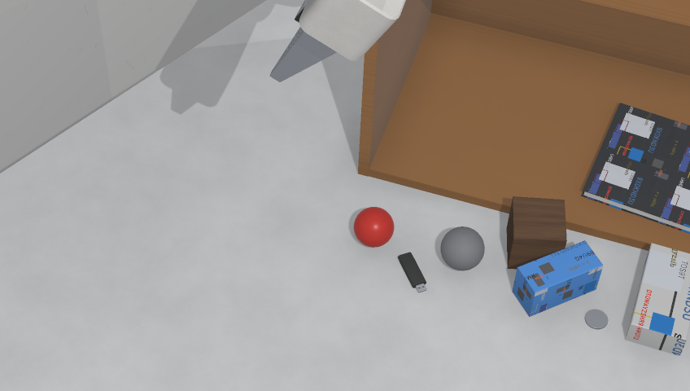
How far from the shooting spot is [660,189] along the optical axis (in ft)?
4.082

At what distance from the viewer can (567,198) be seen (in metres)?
1.246

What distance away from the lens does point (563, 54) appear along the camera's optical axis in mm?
1364

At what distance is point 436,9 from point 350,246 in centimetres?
29.9

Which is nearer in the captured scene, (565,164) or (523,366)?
(523,366)

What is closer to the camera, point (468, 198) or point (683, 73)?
point (468, 198)

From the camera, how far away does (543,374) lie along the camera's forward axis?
1139 mm

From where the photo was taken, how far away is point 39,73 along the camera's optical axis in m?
1.298

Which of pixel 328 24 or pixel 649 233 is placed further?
pixel 649 233

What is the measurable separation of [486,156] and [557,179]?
71 millimetres

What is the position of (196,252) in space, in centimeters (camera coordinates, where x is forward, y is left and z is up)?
(120.8, 13.4, -5.2)

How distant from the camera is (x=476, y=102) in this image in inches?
51.94

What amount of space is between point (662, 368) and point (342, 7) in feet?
1.839

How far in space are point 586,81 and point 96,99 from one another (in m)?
0.502

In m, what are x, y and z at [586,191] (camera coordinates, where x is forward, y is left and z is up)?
(1.241, -0.224, 0.003)

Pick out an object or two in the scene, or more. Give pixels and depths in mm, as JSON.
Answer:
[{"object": "ball", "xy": [373, 226], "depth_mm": 1191}]

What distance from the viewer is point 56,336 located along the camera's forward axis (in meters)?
1.149

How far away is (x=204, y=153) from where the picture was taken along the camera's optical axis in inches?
50.48
